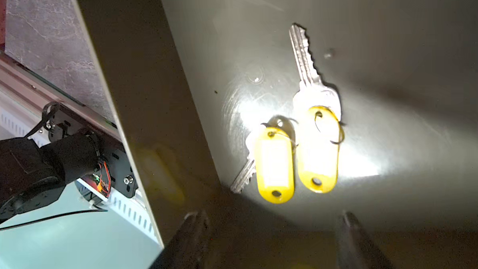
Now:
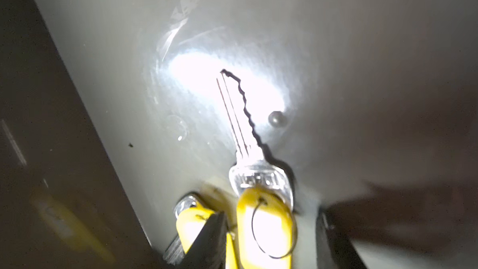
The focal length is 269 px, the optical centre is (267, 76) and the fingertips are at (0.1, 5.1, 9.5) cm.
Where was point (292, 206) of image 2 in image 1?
[340, 117]
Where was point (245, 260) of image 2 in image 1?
[301, 171]
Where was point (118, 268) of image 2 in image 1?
[191, 205]
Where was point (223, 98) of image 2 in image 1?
[293, 43]
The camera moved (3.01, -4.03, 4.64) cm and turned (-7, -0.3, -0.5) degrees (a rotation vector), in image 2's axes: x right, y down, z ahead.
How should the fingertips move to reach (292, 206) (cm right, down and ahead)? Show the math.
In image 1: (340, 117)
Lens distortion: small
Without the rotation = (340, 117) rotated by (7, 0.3, 0.5) degrees = (340, 84)
Shift in y = 84 - 206 = -122 px
Pixels from centre = 84 - 76 = 8 px
Depth = (focal length * move down - pixels from centre * move ahead) / shift = (269 * (-4.03) - 8 * 4.64) / (-122) = (-1084.07 - 37.12) / (-122) = -1121.19 / (-122) = 9.2 cm
Right of the camera: about 0.9 cm
Down from the camera: about 4.1 cm
From the fingertips = (right, down, depth) - fingertips = (0.9, 4.1, 9.2) - (0.1, 5.1, 9.5) = (0.8, -1.0, -0.3) cm
Between the fingers? yes
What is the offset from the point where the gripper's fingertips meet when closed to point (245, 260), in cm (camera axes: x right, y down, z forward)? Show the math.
In image 1: (301, 171)
Lens distortion: small
Without the rotation = (301, 171) rotated by (7, 0.3, 0.5) degrees = (301, 136)
Shift in y = 136 - 260 = -124 px
Pixels from centre = 136 - 76 = 60 px
Depth = (focal length * move down - pixels from centre * move ahead) / shift = (269 * (-4.03) - 60 * 4.64) / (-124) = (-1084.07 - 278.4) / (-124) = -1362.47 / (-124) = 11.0 cm
Right of the camera: about -0.9 cm
Down from the camera: about 7.0 cm
From the fingertips = (right, down, depth) - fingertips = (-0.9, 7.0, 11.0) - (0.1, 5.1, 9.5) = (-1.0, 1.9, 1.5) cm
Between the fingers? no
